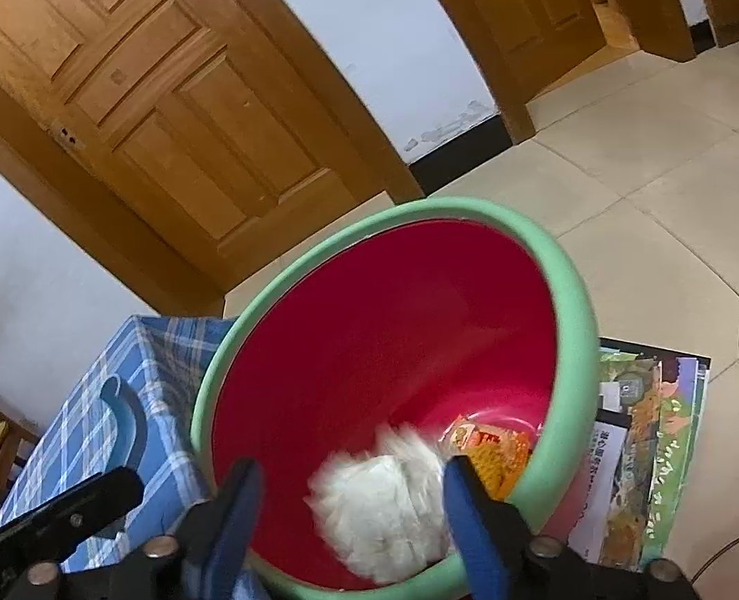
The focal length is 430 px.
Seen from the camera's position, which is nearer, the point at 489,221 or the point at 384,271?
the point at 489,221

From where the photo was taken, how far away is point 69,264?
1.20m

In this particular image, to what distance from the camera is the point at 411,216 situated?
269 mm

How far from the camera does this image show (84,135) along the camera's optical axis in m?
1.18

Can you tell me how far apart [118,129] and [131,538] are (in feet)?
4.75

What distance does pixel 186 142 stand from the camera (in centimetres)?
129.3

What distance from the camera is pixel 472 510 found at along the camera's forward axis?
8.8 cm

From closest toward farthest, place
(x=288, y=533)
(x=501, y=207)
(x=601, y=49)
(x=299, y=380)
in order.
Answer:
(x=501, y=207) < (x=288, y=533) < (x=299, y=380) < (x=601, y=49)

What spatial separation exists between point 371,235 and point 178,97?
126.7 cm

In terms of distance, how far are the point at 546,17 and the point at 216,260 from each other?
5.415 feet

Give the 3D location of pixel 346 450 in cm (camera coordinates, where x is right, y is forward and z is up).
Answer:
(-2.0, 36.5, -13.5)

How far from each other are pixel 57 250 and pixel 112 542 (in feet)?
4.44

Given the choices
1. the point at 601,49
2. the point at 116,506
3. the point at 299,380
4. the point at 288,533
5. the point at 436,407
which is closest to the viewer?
the point at 116,506

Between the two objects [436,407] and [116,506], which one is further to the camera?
[436,407]

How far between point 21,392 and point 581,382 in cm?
212.9

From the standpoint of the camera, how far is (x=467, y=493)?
0.10 m

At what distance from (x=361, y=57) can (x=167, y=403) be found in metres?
1.09

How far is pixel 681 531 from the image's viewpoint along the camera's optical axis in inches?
15.93

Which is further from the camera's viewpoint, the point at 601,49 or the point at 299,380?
the point at 601,49

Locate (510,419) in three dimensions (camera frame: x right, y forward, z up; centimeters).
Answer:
(13.7, 38.4, -11.2)

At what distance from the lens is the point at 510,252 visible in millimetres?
228

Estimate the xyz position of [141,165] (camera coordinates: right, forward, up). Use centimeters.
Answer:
(-79.1, 130.2, 50.2)

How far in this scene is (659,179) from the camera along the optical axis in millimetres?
858
